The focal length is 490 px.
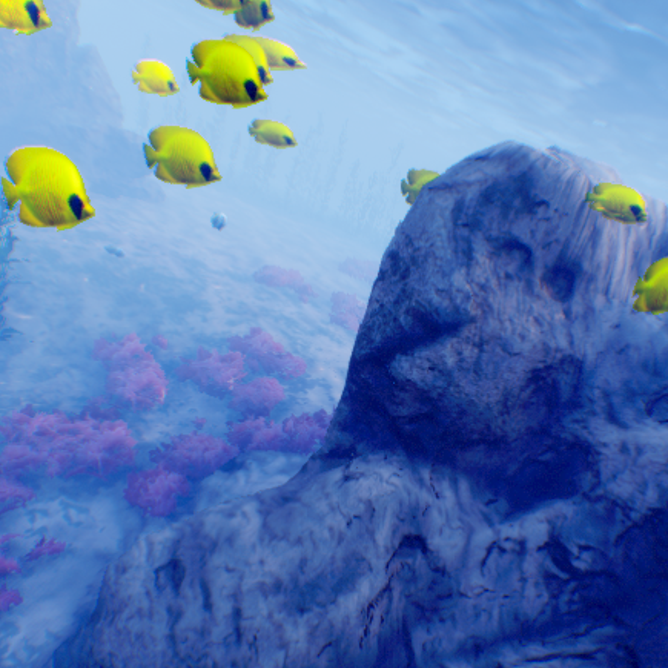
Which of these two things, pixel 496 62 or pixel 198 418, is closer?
pixel 198 418

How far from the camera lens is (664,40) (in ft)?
53.8

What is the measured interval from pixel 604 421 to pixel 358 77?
164 feet

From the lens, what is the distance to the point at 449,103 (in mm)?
42389

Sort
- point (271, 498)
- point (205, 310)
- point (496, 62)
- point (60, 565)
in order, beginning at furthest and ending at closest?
point (496, 62)
point (205, 310)
point (60, 565)
point (271, 498)

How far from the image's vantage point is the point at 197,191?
37039 mm

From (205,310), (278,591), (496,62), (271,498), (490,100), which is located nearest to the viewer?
(278,591)

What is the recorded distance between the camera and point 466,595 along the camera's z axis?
507 cm

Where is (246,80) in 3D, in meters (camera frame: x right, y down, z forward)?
(-0.45, -1.35, 2.89)

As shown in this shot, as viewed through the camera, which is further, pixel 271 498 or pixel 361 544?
pixel 271 498

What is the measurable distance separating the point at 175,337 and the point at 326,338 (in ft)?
16.3

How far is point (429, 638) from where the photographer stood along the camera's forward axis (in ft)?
16.2

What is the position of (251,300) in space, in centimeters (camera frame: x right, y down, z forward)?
(-292, -111, 1842)

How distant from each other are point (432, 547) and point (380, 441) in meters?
1.42

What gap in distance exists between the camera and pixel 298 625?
15.2 feet

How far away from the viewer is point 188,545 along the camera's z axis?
5826mm

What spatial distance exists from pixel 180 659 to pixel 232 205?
114 feet

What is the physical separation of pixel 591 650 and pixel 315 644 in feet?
8.77

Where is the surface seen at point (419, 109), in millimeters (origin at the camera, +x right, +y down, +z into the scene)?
(8999, -22434, 52018)

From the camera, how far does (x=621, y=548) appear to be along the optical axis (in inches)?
189

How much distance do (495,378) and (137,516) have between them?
694 centimetres

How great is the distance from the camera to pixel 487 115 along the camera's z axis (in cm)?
4052

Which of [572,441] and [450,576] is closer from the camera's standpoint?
[450,576]
